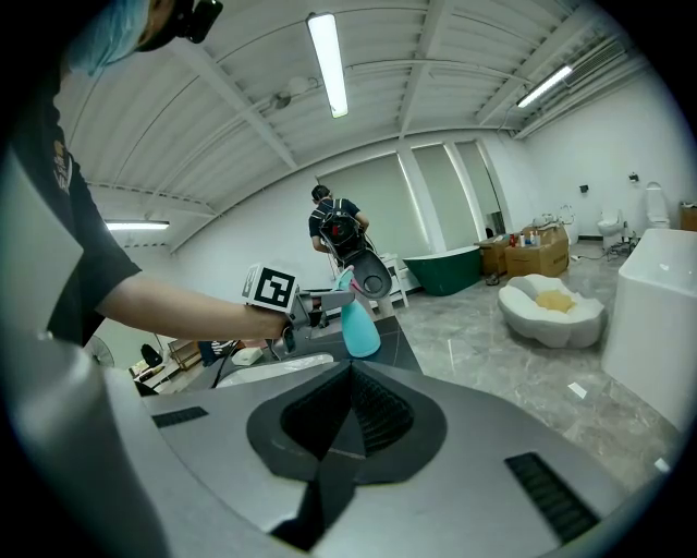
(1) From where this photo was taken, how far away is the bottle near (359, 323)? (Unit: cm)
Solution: ~36.2 cm
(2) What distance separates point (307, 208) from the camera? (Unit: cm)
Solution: ~268.3 cm
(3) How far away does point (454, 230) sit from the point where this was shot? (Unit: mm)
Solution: ~2666 mm
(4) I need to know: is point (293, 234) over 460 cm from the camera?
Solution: no
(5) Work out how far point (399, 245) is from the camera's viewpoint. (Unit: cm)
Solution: ~278.8 cm
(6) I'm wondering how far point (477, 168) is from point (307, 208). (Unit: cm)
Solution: ~345.1 cm
